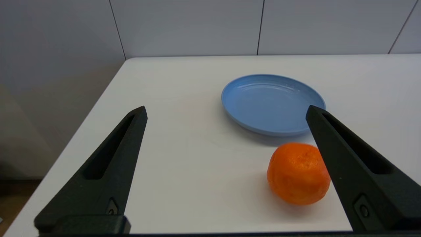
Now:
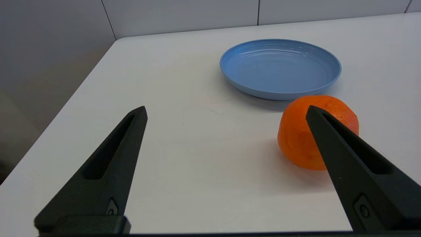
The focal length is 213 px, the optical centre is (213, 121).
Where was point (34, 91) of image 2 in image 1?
[43, 100]
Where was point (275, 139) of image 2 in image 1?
[264, 173]
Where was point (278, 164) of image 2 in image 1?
[266, 196]
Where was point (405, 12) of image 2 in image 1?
[388, 52]
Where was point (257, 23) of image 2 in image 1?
[256, 53]
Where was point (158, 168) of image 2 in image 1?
[164, 194]
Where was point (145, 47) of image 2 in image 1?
[153, 71]
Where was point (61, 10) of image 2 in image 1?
[78, 31]
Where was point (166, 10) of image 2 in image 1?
[175, 37]
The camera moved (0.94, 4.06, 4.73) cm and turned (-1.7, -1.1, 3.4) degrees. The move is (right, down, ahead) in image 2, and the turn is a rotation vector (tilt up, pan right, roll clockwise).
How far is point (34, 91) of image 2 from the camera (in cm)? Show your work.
In image 1: (43, 100)
Lens distortion: small
Without the rotation = (43, 100) rotated by (1.7, 1.1, -3.4) degrees = (48, 104)
Shift in x = 48 - 34 = 14 px
Pixels from centre = 48 - 213 = -165 px
Depth = (focal length * move right - pixels from centre * move ahead) / shift = (213 * 0.94 - (-165) * 4.73) / 14 = (200.22 - (-780.45)) / 14 = 980.67 / 14 = 70.0 cm
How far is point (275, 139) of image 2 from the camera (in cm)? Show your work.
In image 1: (264, 173)
Lens distortion: small
Without the rotation = (264, 173) rotated by (1.7, 1.1, -3.4) degrees = (271, 163)
Shift in y = 163 - 139 = 24 px
Pixels from centre = 163 - 121 = 42 px
Depth = (focal length * move down - pixels from centre * move ahead) / shift = (213 * 4.06 - 42 * 4.73) / 24 = (864.78 - 198.66) / 24 = 666.12 / 24 = 27.8 cm
